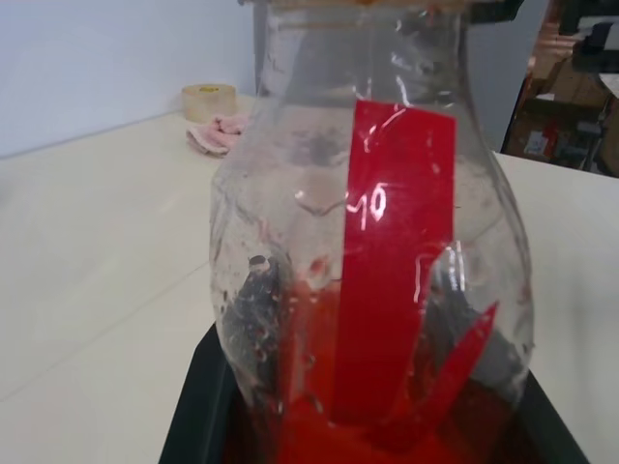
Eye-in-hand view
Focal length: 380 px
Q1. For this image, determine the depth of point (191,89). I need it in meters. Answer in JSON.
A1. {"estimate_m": 0.722}

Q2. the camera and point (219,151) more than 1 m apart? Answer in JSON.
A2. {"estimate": false}

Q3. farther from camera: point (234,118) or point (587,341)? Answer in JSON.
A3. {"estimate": "point (234,118)"}

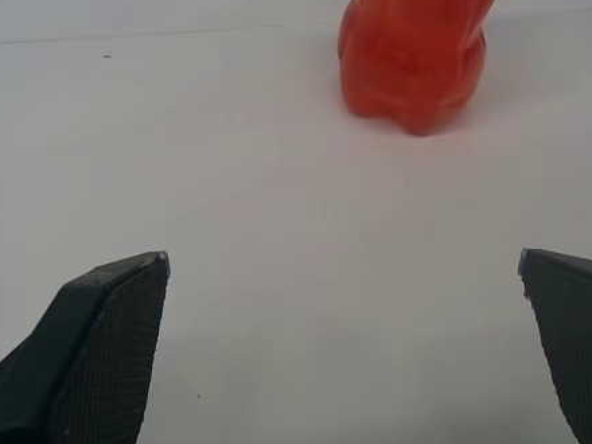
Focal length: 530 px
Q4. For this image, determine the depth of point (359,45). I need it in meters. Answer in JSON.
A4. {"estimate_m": 0.205}

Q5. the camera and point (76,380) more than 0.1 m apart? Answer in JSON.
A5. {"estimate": false}

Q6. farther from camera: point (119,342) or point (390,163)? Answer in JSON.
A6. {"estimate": "point (390,163)"}

